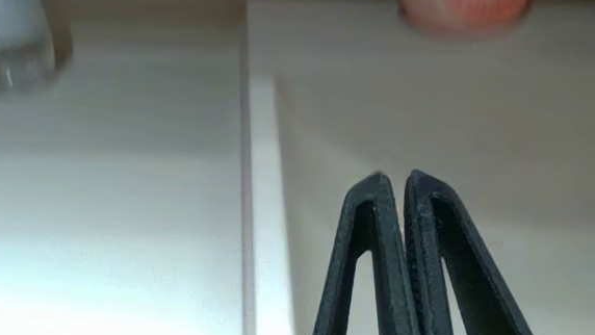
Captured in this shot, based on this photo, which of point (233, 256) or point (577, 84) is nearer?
point (233, 256)

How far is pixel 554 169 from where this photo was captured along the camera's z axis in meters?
0.48

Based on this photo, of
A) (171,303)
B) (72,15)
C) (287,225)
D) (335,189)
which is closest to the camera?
(287,225)

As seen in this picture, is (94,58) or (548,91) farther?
(94,58)

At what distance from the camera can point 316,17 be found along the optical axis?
1.654 feet

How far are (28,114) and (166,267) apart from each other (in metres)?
0.19

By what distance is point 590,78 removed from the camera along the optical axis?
45.8cm

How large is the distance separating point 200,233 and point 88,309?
7.7 cm

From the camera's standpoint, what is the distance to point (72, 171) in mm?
441

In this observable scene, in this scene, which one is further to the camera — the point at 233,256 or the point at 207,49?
the point at 207,49

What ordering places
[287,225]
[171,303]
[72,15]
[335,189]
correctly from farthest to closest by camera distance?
[72,15], [335,189], [171,303], [287,225]

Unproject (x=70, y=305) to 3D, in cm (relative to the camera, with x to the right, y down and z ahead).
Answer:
(-11.8, 7.2, 35.3)

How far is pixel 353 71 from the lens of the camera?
1.468 feet

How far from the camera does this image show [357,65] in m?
0.45

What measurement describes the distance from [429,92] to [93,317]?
255mm

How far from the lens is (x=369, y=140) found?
46.3 centimetres

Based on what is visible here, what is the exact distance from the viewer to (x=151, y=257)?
381 mm

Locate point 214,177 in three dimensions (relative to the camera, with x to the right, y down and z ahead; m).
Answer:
(-0.053, 0.007, 0.439)

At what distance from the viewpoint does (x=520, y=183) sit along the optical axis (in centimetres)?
48.2

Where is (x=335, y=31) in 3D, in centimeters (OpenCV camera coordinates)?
(2.7, -9.4, 48.6)

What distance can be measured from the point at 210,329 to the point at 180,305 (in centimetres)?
2.3

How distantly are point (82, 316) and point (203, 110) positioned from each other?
197 mm
